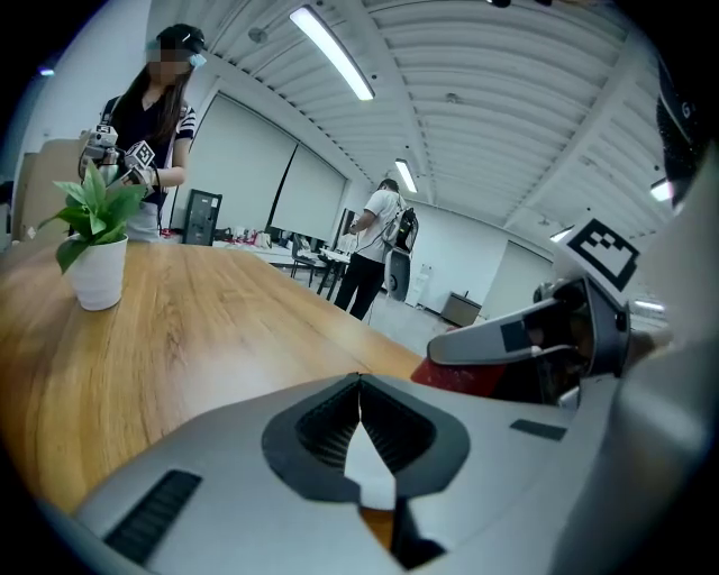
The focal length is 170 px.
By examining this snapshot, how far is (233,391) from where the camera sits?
0.137m

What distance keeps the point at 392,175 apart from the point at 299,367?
4.534 m

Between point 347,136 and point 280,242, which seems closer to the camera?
point 347,136

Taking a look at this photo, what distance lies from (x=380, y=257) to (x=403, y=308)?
2515 mm

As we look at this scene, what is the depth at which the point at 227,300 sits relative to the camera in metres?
0.282

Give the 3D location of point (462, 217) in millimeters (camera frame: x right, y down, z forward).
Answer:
(2556, -1781, 3623)

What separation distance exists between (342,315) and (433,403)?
36.1 centimetres

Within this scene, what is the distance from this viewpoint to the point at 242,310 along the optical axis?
27.4 cm

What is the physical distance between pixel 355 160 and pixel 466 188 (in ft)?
8.390

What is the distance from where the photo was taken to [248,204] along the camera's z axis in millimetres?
2517

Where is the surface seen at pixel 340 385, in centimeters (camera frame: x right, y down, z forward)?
(-1.0, 5.4, 8.8)

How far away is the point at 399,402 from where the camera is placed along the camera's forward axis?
0.217ft

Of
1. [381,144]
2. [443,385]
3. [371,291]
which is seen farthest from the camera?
[381,144]

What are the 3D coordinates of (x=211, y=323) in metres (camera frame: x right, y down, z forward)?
(-0.223, 0.053, 0.208)

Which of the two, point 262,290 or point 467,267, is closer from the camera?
point 262,290

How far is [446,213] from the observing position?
3.798m

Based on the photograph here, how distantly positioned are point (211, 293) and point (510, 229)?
15.981 feet

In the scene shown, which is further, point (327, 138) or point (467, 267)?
point (467, 267)

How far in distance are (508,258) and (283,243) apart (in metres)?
5.161

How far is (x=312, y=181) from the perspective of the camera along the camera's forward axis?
333.0cm

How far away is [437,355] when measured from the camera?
0.125 metres

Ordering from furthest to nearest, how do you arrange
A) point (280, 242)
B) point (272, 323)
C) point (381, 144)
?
point (280, 242), point (381, 144), point (272, 323)

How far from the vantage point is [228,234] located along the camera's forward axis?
2358mm
